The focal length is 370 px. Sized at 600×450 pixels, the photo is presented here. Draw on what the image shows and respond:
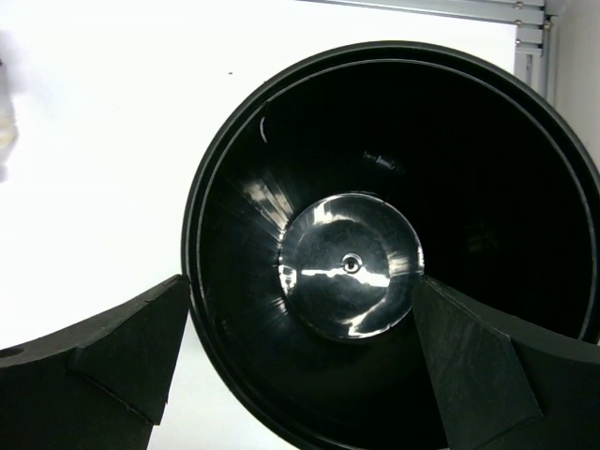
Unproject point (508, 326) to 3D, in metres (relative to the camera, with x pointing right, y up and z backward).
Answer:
(0.049, -0.024, -0.090)

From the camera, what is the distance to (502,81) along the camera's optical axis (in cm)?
21.0

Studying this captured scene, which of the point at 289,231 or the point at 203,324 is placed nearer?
the point at 203,324

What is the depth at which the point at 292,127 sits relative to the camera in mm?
262

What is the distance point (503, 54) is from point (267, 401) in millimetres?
538

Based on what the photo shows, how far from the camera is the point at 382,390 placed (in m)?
0.28

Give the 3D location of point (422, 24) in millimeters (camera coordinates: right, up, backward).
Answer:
(162, 287, -513)

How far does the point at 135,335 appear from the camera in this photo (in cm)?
10.1

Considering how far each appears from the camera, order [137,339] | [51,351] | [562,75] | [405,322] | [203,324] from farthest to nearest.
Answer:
[562,75] > [405,322] > [203,324] > [137,339] > [51,351]

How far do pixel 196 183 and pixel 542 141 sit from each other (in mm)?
202

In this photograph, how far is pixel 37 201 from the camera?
48.6 cm

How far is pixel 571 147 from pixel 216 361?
225 millimetres

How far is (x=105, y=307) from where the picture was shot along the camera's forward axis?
46.4 centimetres

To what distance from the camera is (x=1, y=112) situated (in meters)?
0.50

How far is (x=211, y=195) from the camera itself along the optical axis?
217mm

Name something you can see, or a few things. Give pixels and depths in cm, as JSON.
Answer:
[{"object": "bin", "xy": [394, 141], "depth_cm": 31.1}]

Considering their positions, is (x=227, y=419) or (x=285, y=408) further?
(x=227, y=419)

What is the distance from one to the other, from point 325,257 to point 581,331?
0.29 meters
